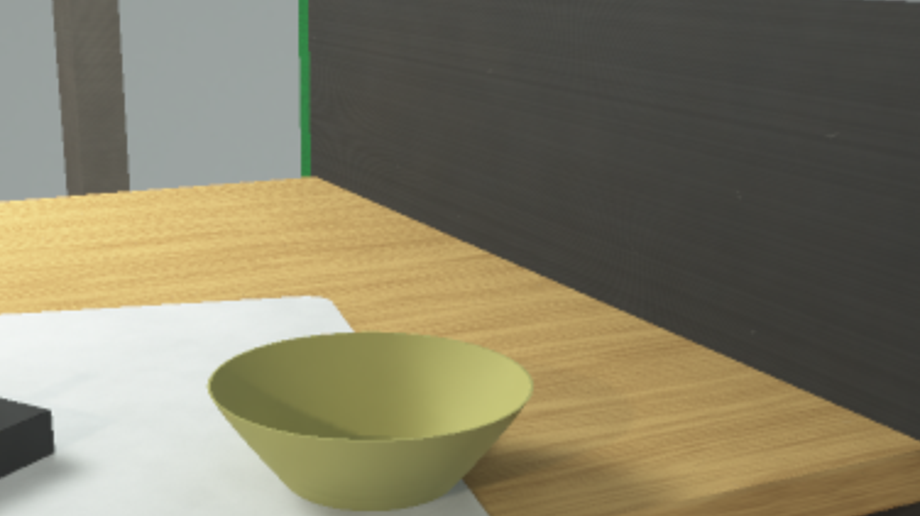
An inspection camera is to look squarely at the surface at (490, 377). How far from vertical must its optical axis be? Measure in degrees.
56
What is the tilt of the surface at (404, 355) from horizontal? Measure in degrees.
57
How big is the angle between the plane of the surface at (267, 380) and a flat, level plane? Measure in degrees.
55
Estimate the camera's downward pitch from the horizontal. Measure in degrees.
14
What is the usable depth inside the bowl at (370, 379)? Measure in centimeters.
4.3
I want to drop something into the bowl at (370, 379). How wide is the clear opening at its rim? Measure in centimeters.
14.2
